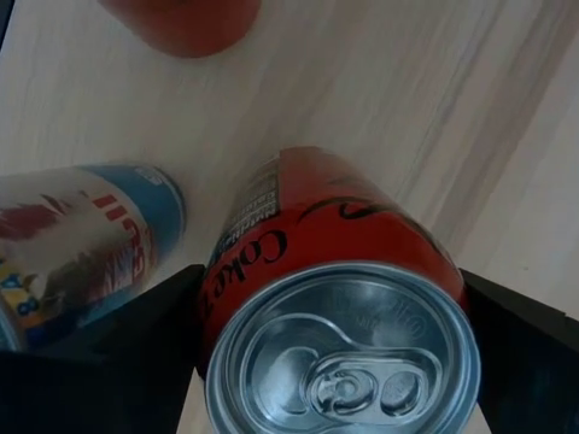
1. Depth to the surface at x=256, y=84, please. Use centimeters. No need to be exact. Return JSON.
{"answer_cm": 18}
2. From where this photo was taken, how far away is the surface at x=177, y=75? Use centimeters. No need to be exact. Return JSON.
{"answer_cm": 18}
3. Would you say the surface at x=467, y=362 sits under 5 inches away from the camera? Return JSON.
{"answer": true}
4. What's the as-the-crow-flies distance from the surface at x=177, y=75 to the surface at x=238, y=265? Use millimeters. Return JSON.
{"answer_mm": 129}
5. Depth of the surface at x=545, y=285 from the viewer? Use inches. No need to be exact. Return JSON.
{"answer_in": 10}
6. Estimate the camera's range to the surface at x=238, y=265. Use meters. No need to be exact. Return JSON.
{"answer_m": 0.08}
